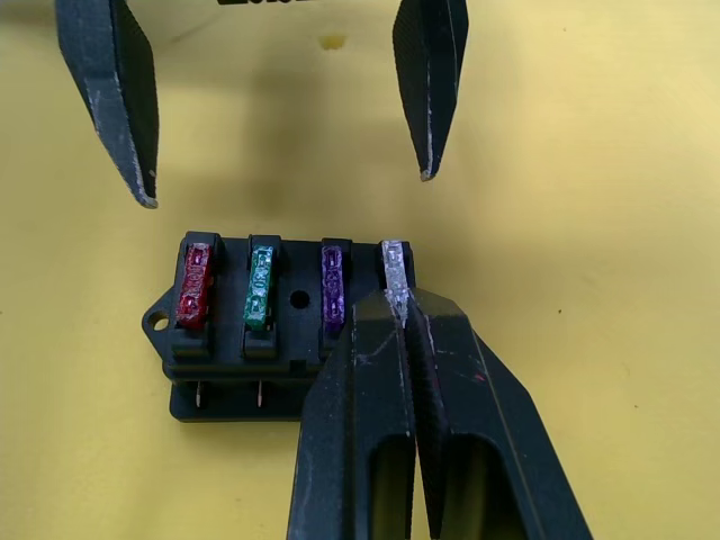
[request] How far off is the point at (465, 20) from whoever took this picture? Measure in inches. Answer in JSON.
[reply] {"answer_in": 5}
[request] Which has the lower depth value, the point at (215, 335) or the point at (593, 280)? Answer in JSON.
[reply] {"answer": "point at (215, 335)"}
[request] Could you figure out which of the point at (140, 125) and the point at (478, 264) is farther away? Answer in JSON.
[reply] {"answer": "point at (478, 264)"}
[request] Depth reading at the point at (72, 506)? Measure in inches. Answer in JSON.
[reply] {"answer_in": 4}
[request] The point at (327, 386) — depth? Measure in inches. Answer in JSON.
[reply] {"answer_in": 3}
